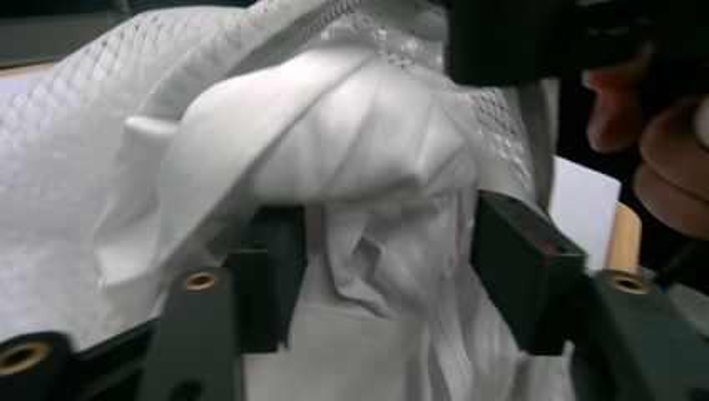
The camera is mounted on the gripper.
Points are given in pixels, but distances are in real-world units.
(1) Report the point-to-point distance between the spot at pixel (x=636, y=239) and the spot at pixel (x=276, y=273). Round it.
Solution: Roughly 33cm.
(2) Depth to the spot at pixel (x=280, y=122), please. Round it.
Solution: Roughly 9cm.
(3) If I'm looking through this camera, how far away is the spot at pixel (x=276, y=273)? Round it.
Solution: Roughly 7cm.
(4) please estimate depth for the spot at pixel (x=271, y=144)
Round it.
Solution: Roughly 9cm.
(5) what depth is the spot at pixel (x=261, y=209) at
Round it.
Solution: Roughly 9cm.
